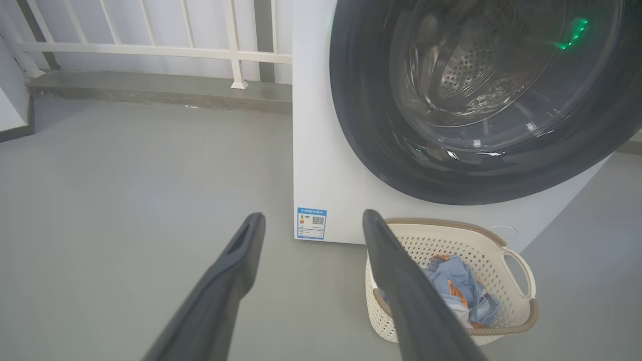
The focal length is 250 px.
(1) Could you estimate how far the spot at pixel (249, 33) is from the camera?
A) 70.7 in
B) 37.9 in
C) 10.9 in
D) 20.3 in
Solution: B
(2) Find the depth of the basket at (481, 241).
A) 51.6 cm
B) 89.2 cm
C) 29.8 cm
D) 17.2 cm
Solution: A
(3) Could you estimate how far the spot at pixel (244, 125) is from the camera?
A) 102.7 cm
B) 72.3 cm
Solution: A
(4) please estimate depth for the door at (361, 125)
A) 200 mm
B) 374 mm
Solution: B
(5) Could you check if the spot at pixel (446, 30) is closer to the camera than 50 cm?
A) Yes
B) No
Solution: A
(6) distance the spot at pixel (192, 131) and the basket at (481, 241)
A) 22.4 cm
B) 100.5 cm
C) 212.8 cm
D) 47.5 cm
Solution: B
